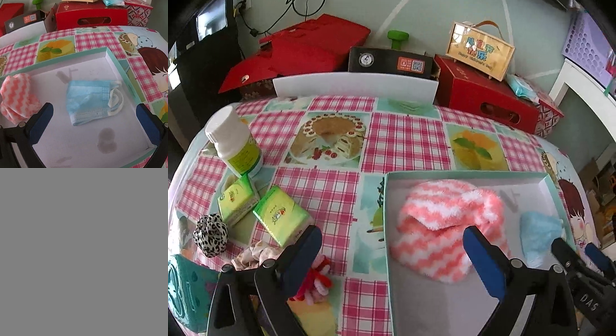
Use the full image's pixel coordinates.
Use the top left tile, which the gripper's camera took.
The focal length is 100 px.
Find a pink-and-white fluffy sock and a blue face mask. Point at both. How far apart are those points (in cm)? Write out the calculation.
Pink-and-white fluffy sock: pixel (17, 98), depth ≈ 12.0 cm
Blue face mask: pixel (92, 99), depth ≈ 15.2 cm
Gap in the image plane ≈ 11.7 cm
Depth gap = 15.2 - 12.0 = 3.2 cm
Total distance = sqrt(gap in the image plane^2 + depth gap^2) = sqrt(11.7^2 + 3.2^2) = 12.1 cm
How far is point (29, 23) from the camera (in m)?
0.307
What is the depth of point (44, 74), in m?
0.208
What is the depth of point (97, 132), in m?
0.143
